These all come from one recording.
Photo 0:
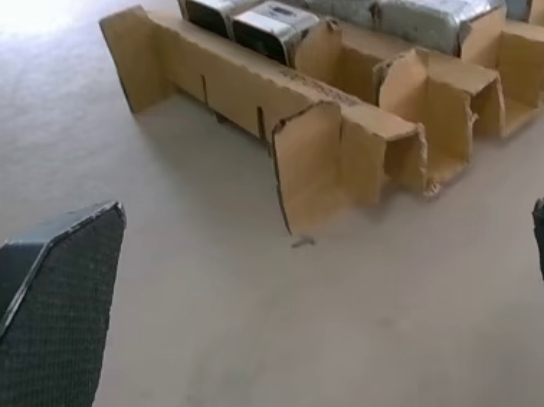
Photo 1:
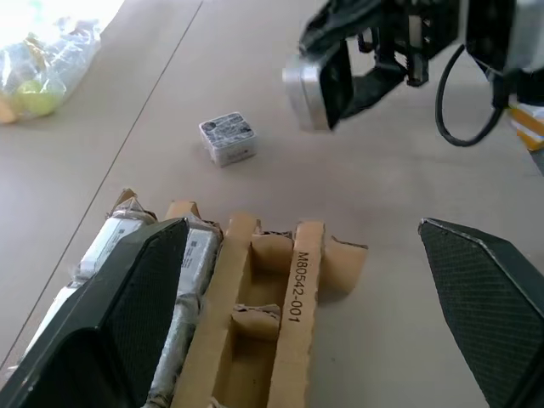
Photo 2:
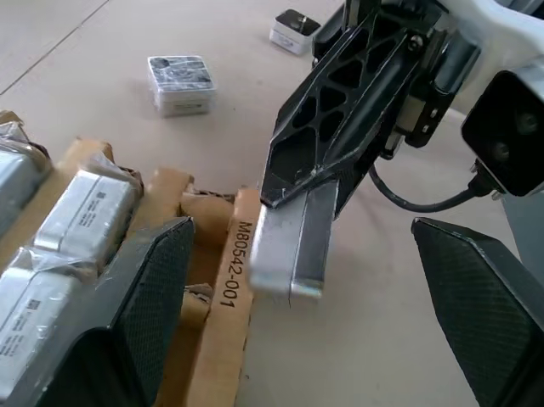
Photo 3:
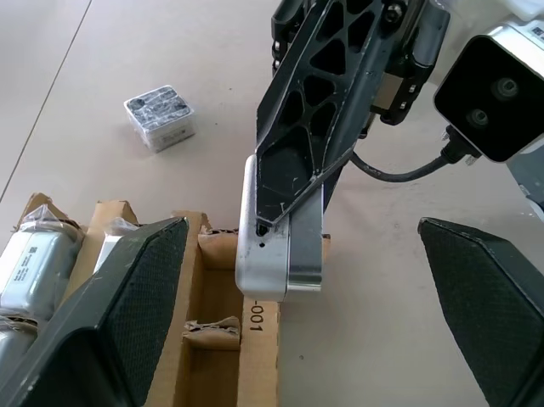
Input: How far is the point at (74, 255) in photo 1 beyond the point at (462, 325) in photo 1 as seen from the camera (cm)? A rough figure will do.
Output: 16 centimetres
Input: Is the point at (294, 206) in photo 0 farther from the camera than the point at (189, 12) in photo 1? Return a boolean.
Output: false
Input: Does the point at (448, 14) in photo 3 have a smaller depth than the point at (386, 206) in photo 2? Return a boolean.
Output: true
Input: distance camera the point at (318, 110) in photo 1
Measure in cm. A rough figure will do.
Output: 18 centimetres
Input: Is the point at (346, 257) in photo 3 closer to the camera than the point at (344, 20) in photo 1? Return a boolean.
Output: false
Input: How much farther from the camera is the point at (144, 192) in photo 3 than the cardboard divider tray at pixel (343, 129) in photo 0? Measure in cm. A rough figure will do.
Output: 4 centimetres
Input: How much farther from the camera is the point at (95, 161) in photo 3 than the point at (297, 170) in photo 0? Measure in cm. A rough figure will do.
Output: 5 centimetres
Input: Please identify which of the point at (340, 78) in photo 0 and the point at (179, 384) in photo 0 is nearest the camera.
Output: the point at (179, 384) in photo 0
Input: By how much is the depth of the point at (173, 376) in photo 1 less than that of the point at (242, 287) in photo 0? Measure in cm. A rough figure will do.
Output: 3 centimetres
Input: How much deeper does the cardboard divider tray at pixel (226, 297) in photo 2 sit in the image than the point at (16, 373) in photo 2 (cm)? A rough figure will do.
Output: 4 centimetres
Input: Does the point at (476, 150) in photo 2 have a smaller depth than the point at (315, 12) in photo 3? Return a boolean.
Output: false
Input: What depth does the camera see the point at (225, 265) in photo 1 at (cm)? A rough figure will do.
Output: 20 centimetres
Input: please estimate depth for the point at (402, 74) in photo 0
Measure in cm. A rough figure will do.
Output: 20 centimetres
